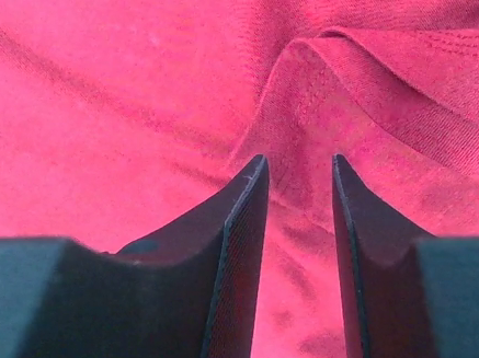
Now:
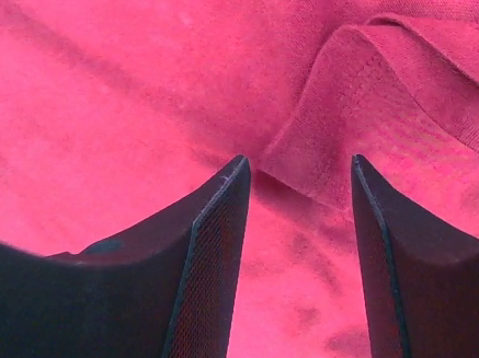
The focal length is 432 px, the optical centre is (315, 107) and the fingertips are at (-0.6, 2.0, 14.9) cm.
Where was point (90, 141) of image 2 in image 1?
[72, 154]
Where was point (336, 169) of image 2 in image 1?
[296, 173]
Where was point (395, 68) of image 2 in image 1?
[339, 75]
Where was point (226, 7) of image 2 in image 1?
[189, 26]
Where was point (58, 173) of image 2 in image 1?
[44, 185]
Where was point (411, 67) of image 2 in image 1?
[354, 73]
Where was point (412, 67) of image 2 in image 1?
[355, 73]
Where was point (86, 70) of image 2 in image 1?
[65, 87]
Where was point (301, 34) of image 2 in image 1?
[257, 48]
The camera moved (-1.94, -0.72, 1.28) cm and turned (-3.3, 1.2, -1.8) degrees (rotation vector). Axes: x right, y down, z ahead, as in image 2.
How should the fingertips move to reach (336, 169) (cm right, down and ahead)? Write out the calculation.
In image 1: (296, 173)
Lens distortion: small
With the camera's turn undone = (296, 173) rotated by (3.3, -1.2, 1.8) degrees = (285, 147)
Shift in x = 285 - 336 = -51 px
Pixels from centre = 285 - 315 = -30 px
Depth = (focal length * move right - pixels from centre * move ahead) / shift = (432 * (-1.94) - (-30) * 1.28) / (-51) = (-838.08 - (-38.4)) / (-51) = -799.68 / (-51) = 15.7 cm
Right of the camera = (x - centre x) * depth / focal length = (336 - 315) * 15.7 / 432 = 0.8 cm
Down from the camera = (y - centre y) * depth / focal length = (169 - 107) * 15.7 / 432 = 2.3 cm
Offset = (right, down, depth) - fingertips = (0.8, 2.3, 15.7) - (-0.6, 2.0, 14.9) = (1.4, 0.3, 0.8) cm
Would closing now pinch that exact spot? yes
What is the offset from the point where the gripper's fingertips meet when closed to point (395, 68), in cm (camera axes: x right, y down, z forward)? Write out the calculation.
In image 1: (339, 75)
Lens distortion: small
With the camera's turn undone = (339, 75) rotated by (3.3, -1.2, 1.8) degrees = (331, 51)
Shift in x = 331 - 395 = -64 px
Pixels from centre = 331 - 315 = 16 px
Depth = (focal length * move right - pixels from centre * move ahead) / shift = (432 * (-1.94) - 16 * 1.28) / (-64) = (-838.08 - 20.48) / (-64) = -858.56 / (-64) = 13.4 cm
Right of the camera = (x - centre x) * depth / focal length = (395 - 315) * 13.4 / 432 = 2.5 cm
Down from the camera = (y - centre y) * depth / focal length = (68 - 107) * 13.4 / 432 = -1.2 cm
Offset = (right, down, depth) - fingertips = (2.5, -1.2, 13.4) - (-0.6, 2.0, 14.9) = (3.1, -3.2, -1.5) cm
Would closing now pinch that exact spot? no
